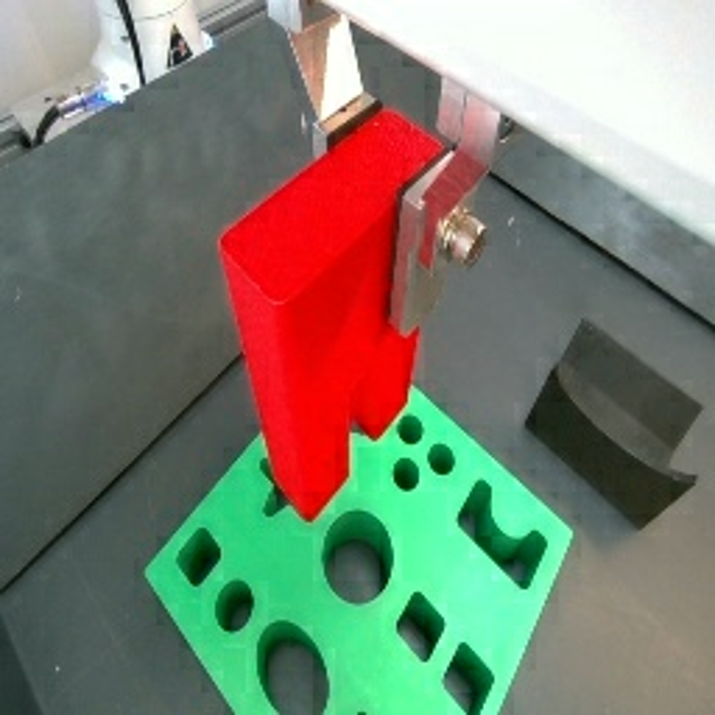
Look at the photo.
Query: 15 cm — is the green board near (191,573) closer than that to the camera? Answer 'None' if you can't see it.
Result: Nope.
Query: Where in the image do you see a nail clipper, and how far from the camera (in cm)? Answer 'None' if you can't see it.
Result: None
